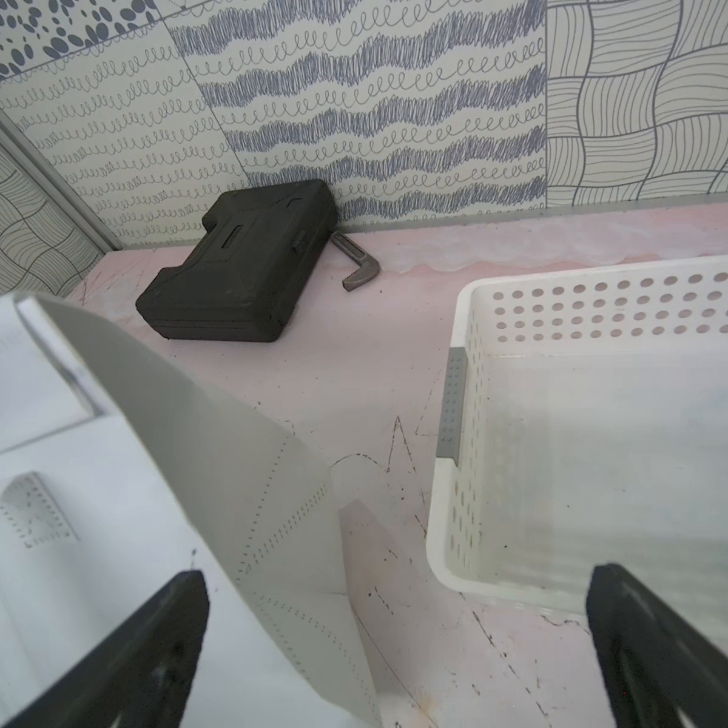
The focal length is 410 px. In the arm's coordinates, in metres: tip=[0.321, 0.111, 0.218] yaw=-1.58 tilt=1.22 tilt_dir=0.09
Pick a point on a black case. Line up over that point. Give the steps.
Black case: at (239, 265)
Spot straight below the gripper: (485, 693)
Gap right in the picture ≈ -0.226 m
Gap up in the picture ≈ 0.368 m
Picture right, in the arm's axes = (cos(yaw), sin(yaw)) = (cos(-1.58), sin(-1.58)) = (-0.009, -1.000)
Picture up, in the arm's axes = (-sin(yaw), cos(yaw)) = (1.000, -0.009)
Move = gap right · picture right + gap up · picture up = -0.226 · (-0.009, -1.000) + 0.368 · (1.000, -0.009) = (0.370, 0.223) m
New position = tip + move = (0.321, 0.111) + (0.370, 0.223) = (0.691, 0.334) m
Distance to move = √(0.370² + 0.223²) = 0.432 m
Lined up before the move (within 0.02 m)? 0.432 ≥ 0.02, so no
